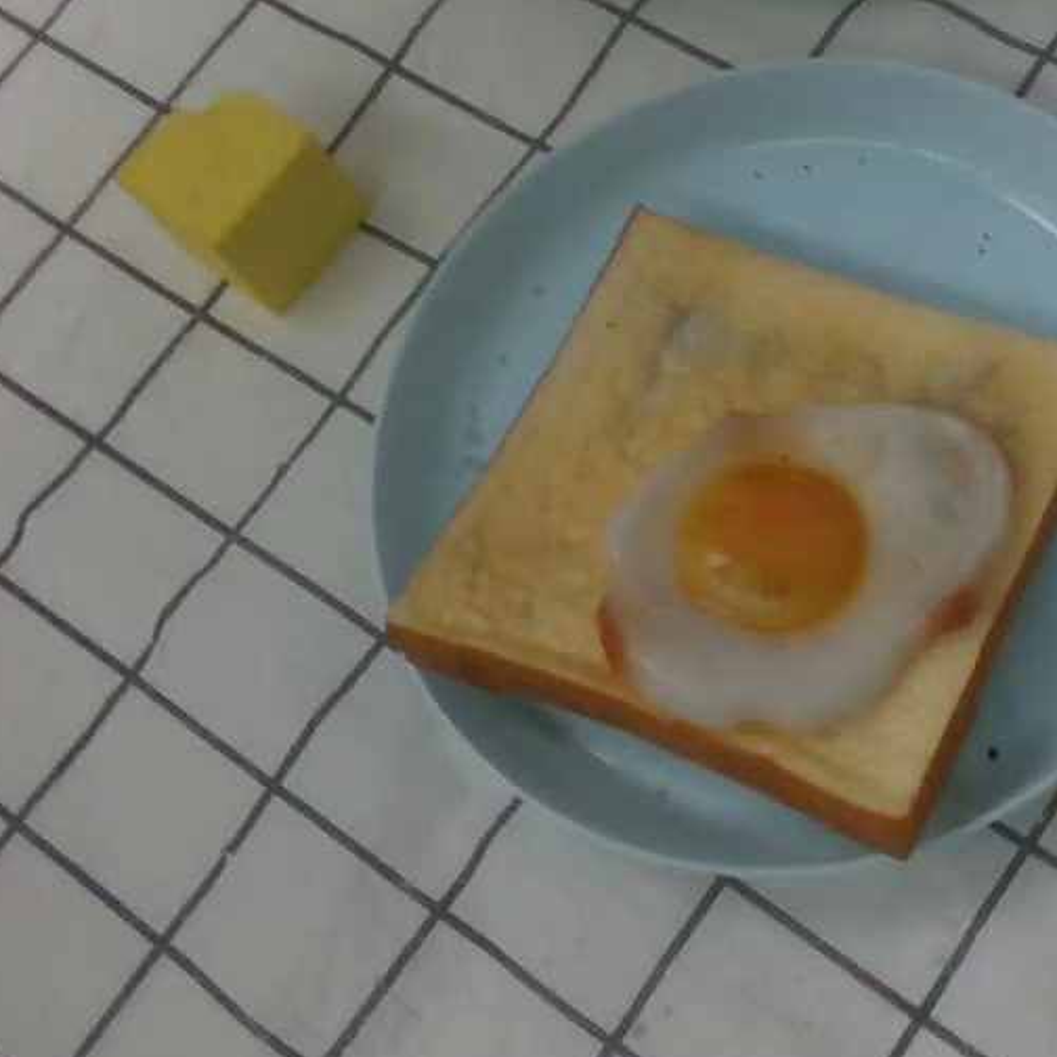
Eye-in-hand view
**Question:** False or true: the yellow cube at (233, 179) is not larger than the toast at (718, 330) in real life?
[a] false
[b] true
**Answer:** b

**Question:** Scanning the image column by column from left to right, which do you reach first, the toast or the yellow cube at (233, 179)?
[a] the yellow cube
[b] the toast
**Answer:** a

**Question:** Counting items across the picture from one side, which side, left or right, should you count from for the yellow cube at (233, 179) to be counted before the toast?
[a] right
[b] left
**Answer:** b

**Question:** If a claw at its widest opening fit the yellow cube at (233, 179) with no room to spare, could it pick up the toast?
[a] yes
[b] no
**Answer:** b

